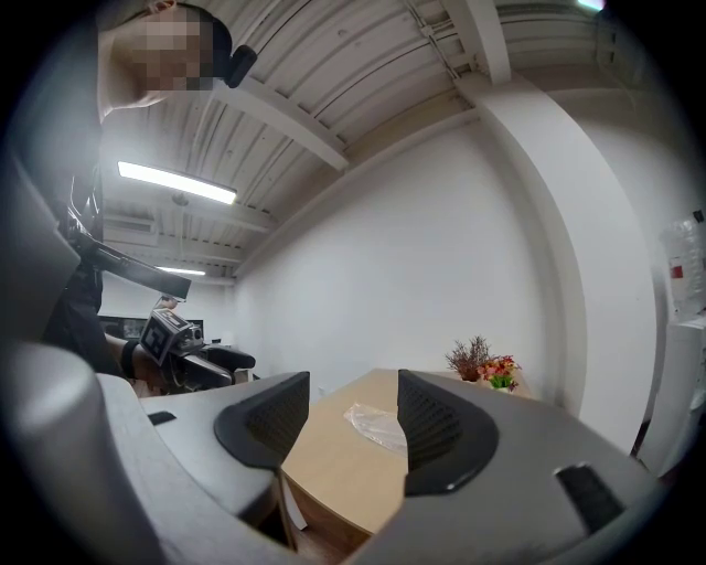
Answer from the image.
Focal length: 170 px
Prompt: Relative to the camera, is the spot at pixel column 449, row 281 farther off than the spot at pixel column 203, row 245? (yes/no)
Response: No.

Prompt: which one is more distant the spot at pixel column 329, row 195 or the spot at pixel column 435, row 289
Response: Between the spot at pixel column 329, row 195 and the spot at pixel column 435, row 289, the object deeper in the scene is the spot at pixel column 329, row 195.

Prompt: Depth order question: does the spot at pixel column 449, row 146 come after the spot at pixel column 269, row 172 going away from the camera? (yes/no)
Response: No.

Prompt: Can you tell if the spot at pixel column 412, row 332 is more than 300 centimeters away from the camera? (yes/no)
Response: No.

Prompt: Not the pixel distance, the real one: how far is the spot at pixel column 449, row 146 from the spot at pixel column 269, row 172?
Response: A string stretched from the spot at pixel column 449, row 146 to the spot at pixel column 269, row 172 would measure 210.7 centimeters.

